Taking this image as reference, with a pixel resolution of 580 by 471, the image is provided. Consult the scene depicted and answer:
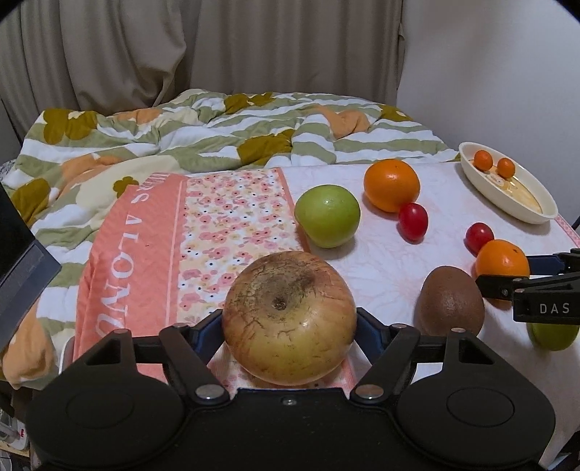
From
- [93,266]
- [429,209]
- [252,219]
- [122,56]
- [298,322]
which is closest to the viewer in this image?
[298,322]

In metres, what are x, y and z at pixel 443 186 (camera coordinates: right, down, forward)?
(0.205, -0.089, 0.314)

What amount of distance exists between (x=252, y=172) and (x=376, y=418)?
28.7 centimetres

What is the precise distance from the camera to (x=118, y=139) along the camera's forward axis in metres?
0.684

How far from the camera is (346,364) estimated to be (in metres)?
0.160

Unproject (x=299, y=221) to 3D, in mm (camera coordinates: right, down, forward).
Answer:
(7, -24, 205)

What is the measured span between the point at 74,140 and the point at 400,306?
0.998 meters

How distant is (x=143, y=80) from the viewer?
926 mm

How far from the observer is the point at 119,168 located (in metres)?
0.565

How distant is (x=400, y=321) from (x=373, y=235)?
89 mm

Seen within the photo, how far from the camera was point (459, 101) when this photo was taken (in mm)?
851

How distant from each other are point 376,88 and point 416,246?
146.2 cm

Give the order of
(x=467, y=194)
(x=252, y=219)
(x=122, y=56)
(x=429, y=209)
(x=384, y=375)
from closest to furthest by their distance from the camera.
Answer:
1. (x=384, y=375)
2. (x=252, y=219)
3. (x=429, y=209)
4. (x=467, y=194)
5. (x=122, y=56)

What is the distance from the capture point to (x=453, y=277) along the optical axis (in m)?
0.161

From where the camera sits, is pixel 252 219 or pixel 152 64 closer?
pixel 252 219

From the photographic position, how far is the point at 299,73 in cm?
117.9

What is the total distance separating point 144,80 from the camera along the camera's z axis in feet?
3.049

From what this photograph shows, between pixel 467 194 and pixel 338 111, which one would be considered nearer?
pixel 467 194

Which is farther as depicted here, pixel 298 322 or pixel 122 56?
pixel 122 56

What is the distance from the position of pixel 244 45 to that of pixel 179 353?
1403mm

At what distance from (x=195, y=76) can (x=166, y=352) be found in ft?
4.512

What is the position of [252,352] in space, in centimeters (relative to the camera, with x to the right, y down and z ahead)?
(-1.7, 4.6, 11.8)

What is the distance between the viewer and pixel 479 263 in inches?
7.67
